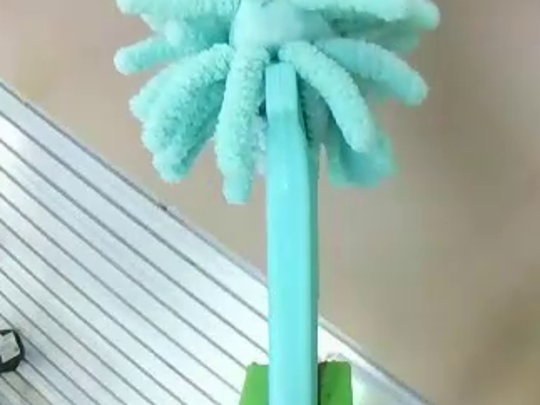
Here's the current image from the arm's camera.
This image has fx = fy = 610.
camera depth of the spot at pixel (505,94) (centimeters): 32.5
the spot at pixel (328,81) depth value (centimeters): 11.4
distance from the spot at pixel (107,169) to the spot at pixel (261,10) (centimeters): 53.5
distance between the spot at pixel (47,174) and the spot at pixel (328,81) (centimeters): 60.3
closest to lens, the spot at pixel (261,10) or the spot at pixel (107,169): spot at pixel (261,10)
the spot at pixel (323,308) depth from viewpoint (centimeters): 39.0
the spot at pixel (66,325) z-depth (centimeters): 68.3
